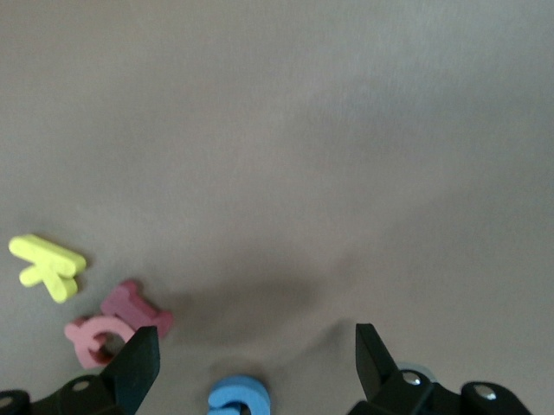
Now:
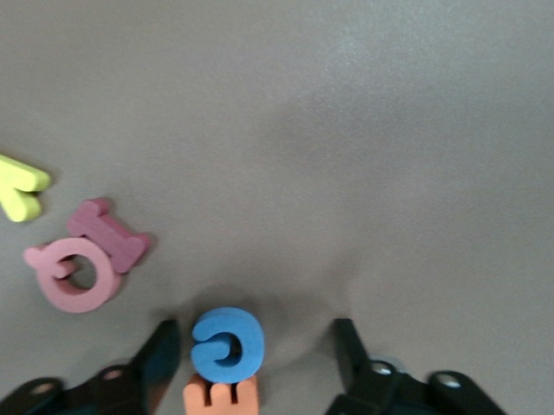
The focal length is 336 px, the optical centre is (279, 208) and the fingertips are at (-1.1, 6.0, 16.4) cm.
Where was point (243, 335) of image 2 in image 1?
[252, 403]
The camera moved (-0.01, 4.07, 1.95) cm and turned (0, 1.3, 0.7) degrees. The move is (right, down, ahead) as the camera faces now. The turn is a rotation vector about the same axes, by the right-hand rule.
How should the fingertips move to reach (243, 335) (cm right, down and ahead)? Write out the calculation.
Match in image 1: (252, 403)
Lens distortion: small
Without the rotation = (252, 403) rotated by (0, -1.3, -0.7) degrees = (247, 404)
Parallax in y = 404 − 335 = 69 px
Pixels from centre = 404 − 208 = 196 px
Depth = (focal length × move down − pixels from centre × move ahead) / parallax = (336 × 4.07 − 196 × 1.95) / 69 = (1367.52 − 382.2) / 69 = 985.32 / 69 = 14.3 cm
Right of the camera = (x − centre x) × depth / focal length = (243 − 279) × 14.3 / 336 = -1.5 cm
Down from the camera = (y − centre y) × depth / focal length = (335 − 208) × 14.3 / 336 = 5.4 cm
From the fingertips = (right, down, depth) − fingertips = (-1.5, 5.4, 14.3) − (-1.1, 6.0, 16.4) = (-0.4, -0.6, -2.1) cm
If I closed now, would that point be between the fingertips? yes
